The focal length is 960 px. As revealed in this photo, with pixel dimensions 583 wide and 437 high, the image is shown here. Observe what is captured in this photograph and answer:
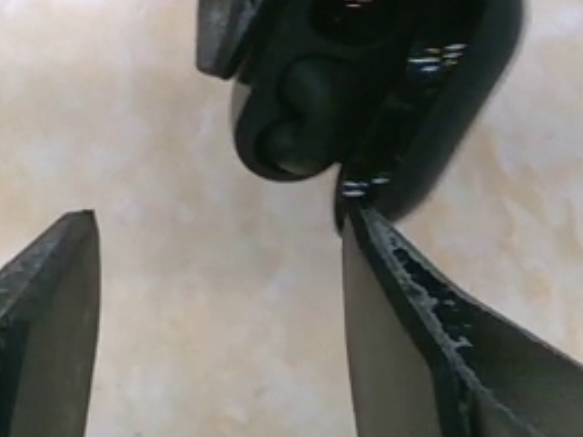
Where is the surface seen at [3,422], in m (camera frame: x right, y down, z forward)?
(-0.025, 0.018, 0.084)

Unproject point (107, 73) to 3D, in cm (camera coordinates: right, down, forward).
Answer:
(-7.1, -5.6, 36.1)

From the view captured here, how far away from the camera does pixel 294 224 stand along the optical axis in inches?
14.50

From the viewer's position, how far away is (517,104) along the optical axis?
0.396 metres

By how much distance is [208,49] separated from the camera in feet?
0.616

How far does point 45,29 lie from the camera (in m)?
0.358

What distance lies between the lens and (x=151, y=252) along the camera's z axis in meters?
0.355

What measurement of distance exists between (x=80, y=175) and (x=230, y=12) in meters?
0.190

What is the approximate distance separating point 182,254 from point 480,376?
0.904 ft

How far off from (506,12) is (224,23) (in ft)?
0.178

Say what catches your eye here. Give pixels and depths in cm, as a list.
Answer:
- case [383,62]: 17.2 cm

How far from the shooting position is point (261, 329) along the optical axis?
1.181 feet

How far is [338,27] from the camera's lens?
16.9 centimetres

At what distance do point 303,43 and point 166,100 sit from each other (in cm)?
20.2

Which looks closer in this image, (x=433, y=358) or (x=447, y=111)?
(x=433, y=358)

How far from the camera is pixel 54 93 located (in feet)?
1.166

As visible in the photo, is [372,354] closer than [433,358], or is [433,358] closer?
[433,358]
